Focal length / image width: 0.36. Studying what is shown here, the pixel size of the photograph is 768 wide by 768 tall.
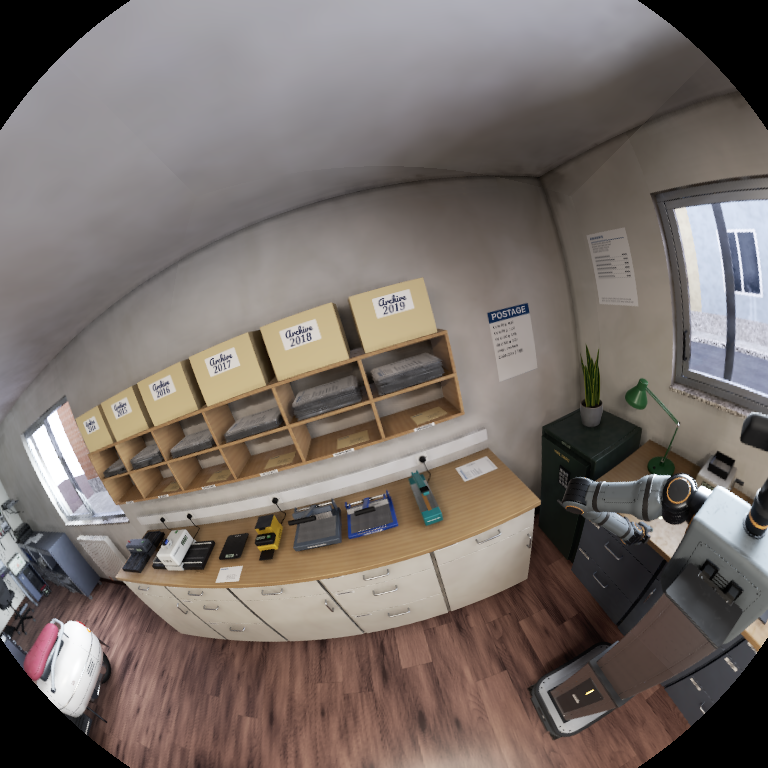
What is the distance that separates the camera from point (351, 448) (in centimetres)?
126.1

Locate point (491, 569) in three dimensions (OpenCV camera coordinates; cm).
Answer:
(59.7, 103.0, 122.0)

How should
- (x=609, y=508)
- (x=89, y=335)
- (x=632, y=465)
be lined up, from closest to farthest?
1. (x=609, y=508)
2. (x=632, y=465)
3. (x=89, y=335)

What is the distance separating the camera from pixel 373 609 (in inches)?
46.83

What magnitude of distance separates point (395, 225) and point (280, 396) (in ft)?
3.360

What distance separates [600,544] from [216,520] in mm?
2398

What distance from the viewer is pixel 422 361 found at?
1.274m

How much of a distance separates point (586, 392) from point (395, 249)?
1.340m

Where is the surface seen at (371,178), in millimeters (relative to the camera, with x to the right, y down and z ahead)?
(-60, -990, 1081)

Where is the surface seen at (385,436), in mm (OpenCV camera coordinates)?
(7, 246, 1284)

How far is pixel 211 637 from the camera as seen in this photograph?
3.931ft

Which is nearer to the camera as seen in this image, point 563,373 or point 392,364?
point 392,364

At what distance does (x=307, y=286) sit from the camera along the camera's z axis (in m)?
1.297

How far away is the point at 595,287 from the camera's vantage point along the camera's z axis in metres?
1.253

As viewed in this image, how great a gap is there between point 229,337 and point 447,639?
2205mm

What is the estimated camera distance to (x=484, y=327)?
1470 millimetres

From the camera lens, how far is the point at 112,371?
47.57 inches

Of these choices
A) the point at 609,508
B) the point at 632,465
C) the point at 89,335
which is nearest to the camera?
the point at 609,508

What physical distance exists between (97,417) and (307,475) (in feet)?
4.708

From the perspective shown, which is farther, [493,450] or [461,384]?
[493,450]

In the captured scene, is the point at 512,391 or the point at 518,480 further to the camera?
the point at 512,391

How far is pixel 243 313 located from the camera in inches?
50.45

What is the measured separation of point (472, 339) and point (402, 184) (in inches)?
37.22
